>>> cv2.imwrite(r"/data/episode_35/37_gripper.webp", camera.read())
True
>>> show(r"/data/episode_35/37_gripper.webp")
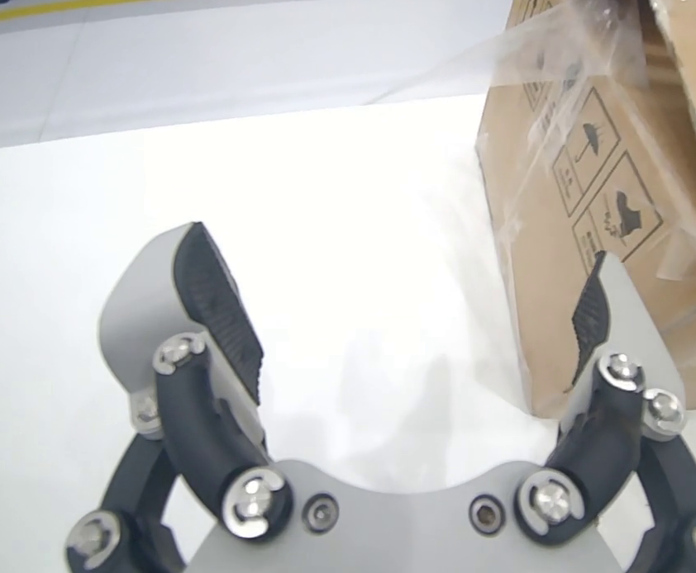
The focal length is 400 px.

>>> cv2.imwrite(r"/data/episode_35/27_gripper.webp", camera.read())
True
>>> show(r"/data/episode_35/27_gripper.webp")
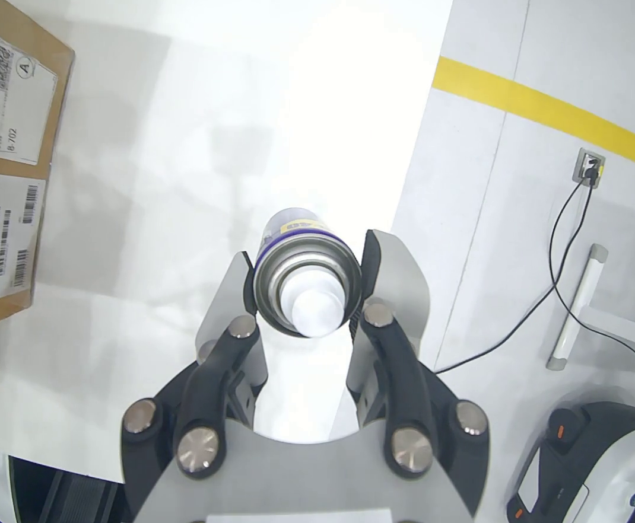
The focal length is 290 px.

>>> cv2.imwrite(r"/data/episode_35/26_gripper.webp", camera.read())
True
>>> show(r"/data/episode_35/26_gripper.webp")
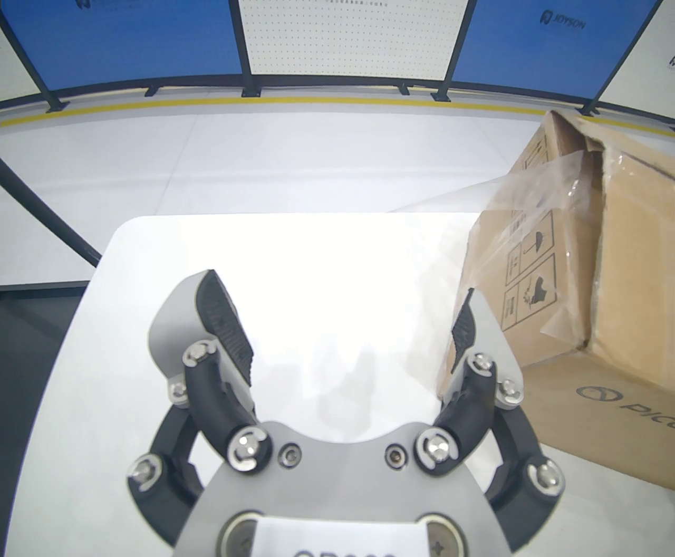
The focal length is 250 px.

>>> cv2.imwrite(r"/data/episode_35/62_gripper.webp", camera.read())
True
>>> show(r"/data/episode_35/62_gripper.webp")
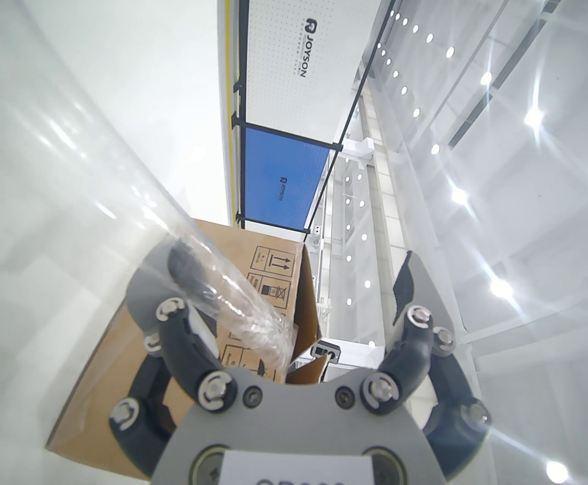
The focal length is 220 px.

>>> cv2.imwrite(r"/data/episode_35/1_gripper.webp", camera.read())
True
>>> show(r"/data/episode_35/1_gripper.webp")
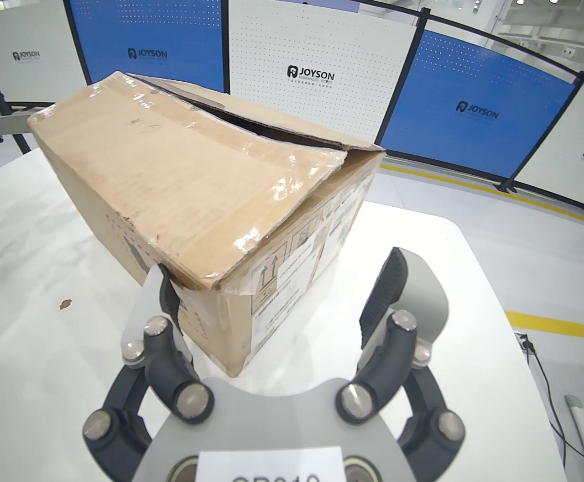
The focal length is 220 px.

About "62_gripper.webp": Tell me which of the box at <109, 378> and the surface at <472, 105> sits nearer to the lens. the box at <109, 378>
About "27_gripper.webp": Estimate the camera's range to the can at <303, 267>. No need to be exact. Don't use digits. eleven centimetres
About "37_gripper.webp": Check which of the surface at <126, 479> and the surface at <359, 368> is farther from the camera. the surface at <359, 368>
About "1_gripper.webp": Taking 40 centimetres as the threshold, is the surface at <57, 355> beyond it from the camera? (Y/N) N
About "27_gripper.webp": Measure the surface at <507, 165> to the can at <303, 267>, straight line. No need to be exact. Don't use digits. one hundred five centimetres
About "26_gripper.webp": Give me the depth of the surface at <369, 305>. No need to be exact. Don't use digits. twenty-eight centimetres
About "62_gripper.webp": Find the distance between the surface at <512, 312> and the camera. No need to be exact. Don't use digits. three hundred thirty-one centimetres
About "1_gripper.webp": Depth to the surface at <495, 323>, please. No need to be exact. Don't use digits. thirty centimetres
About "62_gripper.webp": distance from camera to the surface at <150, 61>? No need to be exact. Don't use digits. sixteen centimetres
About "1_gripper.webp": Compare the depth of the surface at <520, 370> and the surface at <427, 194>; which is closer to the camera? the surface at <520, 370>
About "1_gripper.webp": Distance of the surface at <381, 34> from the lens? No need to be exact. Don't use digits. one hundred fifty-five centimetres
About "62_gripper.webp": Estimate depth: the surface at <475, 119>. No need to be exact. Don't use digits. four hundred forty-five centimetres
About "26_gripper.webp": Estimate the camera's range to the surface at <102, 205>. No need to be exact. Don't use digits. one hundred fifteen centimetres
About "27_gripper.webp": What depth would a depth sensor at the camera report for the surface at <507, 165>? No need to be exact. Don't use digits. ninety centimetres
